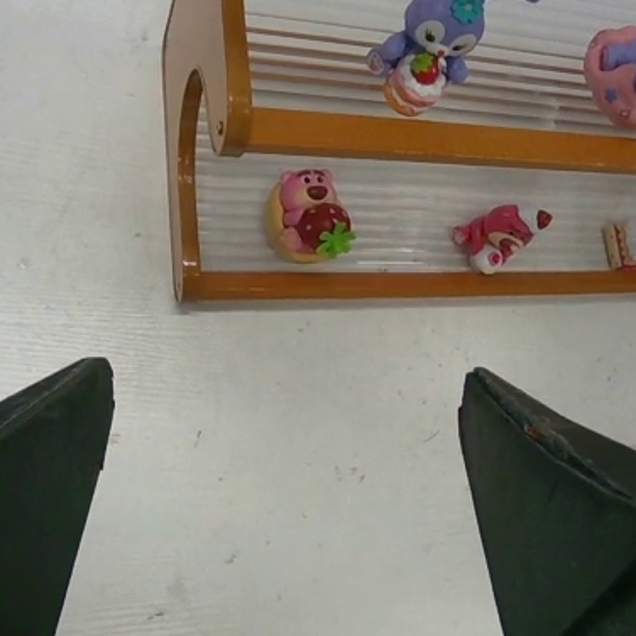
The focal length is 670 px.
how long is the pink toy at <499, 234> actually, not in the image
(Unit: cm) approx. 5.5 centimeters
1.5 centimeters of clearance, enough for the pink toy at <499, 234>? no
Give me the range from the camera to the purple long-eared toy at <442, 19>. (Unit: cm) approx. 28.9 centimeters
